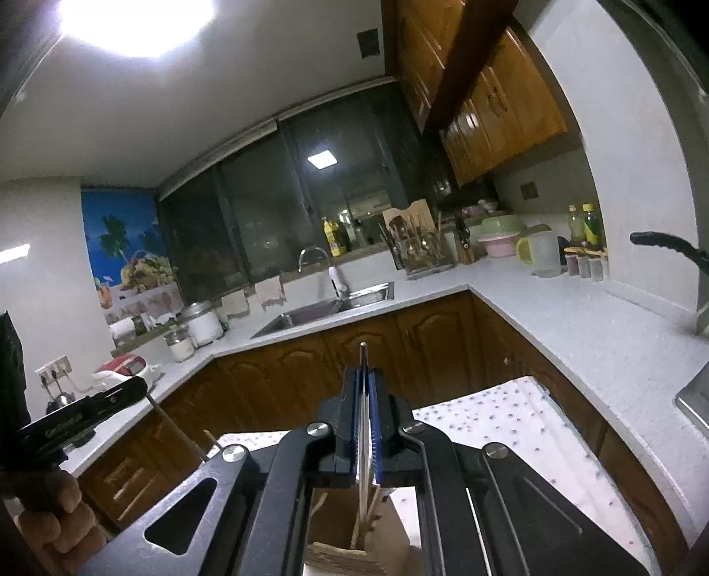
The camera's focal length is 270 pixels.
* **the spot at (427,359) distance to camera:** 125 centimetres
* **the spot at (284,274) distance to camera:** 180 centimetres
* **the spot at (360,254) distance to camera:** 169 centimetres
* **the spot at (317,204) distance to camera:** 183 centimetres
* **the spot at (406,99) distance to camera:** 144 centimetres
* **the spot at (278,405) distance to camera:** 142 centimetres
